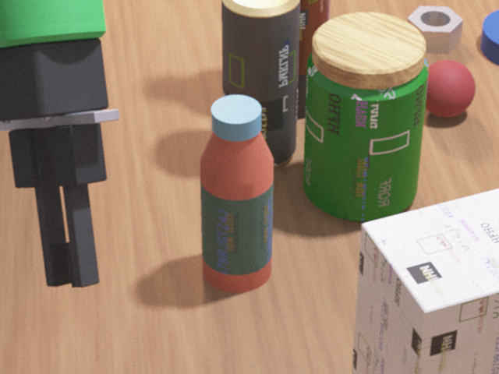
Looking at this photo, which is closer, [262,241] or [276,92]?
[262,241]

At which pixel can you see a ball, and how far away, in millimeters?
(449, 88), 1040 millimeters

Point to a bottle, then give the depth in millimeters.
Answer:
(236, 198), 867 millimeters

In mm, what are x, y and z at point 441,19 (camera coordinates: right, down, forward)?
(156, -136, 1154)

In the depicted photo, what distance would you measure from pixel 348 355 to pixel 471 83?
272 millimetres

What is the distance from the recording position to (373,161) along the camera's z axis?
933 millimetres

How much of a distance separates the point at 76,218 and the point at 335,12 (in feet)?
1.533

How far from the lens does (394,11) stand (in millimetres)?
1190

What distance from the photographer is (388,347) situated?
0.732 metres

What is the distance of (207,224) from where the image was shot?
89.2cm

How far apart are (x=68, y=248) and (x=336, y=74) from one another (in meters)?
0.220

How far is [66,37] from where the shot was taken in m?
0.761

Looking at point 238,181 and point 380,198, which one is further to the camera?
point 380,198

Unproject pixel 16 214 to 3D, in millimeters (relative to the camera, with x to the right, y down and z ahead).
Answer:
(-160, 19, 977)

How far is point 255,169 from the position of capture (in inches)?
33.91

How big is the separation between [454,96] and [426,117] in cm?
3.6

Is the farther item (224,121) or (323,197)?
(323,197)

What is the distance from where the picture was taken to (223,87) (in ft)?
3.258

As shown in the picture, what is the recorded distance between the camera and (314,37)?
925 mm
